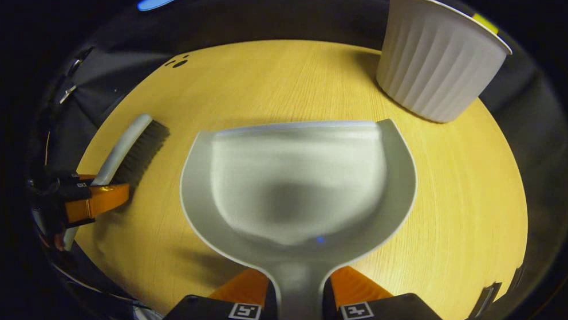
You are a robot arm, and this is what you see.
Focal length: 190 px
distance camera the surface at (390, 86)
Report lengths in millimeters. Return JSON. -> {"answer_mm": 241}
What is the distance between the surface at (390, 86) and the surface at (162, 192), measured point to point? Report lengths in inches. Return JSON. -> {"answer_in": 15.0}
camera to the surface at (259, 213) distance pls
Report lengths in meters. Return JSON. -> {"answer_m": 0.151}
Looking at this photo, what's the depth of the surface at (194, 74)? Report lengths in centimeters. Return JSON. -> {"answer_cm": 37.4}
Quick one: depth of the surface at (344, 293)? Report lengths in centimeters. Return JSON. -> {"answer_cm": 7.0}
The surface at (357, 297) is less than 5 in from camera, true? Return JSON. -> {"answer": true}
